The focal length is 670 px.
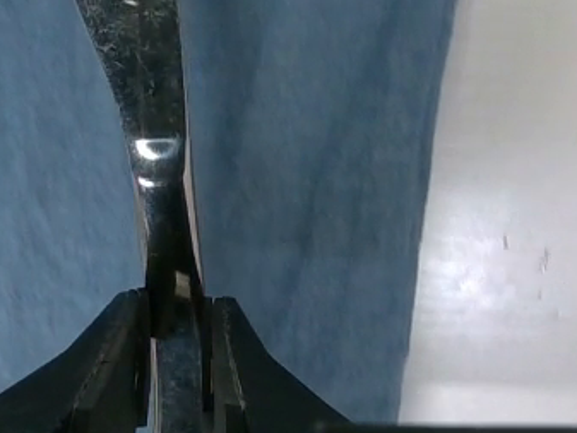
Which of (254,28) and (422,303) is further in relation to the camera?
(422,303)

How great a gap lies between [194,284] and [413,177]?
5.9 centimetres

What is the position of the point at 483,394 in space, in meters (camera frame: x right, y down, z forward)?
(0.055, 0.051, 0.198)

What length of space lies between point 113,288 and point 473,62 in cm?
10.5

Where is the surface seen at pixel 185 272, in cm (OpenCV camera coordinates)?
(-2.2, 1.2, 13.9)

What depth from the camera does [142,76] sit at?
0.385 feet

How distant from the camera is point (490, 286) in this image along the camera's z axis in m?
0.183

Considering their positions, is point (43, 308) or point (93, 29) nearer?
point (93, 29)

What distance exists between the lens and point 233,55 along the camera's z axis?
151 millimetres

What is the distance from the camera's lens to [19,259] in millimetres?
172

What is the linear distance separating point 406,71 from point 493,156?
3.2 cm

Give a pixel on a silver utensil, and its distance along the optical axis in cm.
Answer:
(154,161), 12.6 cm

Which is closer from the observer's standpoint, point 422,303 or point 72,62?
point 72,62

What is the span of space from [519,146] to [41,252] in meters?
0.122

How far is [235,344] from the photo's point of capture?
0.109 m

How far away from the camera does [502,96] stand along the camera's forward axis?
0.530ft

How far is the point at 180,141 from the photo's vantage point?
125 mm

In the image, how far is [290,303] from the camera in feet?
0.572
